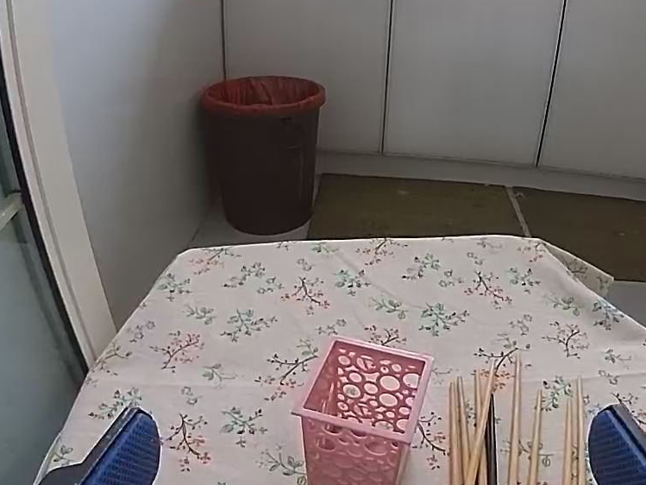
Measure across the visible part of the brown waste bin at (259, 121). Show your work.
Actual size: about 23.0 cm
Edge pixels: (208, 155), (315, 155)
Apparent size = 315 - 208 = 107 px
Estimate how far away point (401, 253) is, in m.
0.634
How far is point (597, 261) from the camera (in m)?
1.140
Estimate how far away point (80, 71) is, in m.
0.596
